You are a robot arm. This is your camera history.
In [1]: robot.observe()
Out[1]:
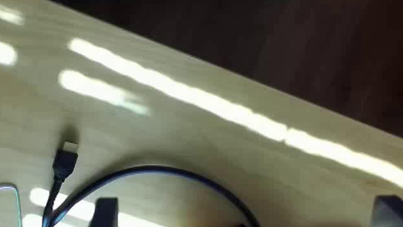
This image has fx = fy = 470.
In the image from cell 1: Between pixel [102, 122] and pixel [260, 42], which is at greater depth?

pixel [260, 42]

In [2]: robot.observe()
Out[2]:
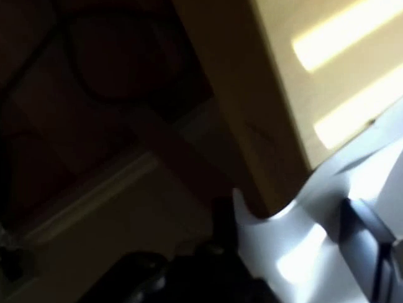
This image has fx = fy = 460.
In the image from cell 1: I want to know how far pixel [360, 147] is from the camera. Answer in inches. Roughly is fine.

21 in

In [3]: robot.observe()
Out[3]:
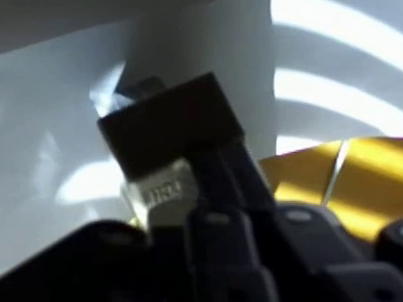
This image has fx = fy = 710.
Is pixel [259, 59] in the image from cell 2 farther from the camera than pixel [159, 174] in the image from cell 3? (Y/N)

N

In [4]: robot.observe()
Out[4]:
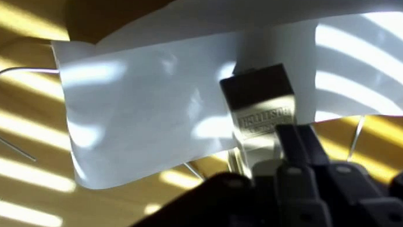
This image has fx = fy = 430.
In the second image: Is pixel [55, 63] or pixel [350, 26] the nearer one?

pixel [350, 26]

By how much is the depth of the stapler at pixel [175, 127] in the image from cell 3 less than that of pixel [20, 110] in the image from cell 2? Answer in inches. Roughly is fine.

27 in

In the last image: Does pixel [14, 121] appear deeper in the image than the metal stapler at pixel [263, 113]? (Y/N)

Y

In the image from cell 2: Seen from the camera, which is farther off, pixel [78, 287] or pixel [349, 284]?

pixel [78, 287]

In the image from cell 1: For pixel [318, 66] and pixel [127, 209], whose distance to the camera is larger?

pixel [318, 66]

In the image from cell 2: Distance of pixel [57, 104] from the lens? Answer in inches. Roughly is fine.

35 in

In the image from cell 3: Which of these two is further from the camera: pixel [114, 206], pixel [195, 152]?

pixel [114, 206]

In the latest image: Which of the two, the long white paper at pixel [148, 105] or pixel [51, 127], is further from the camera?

pixel [51, 127]

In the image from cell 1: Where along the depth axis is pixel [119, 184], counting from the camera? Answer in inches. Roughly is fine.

19 in

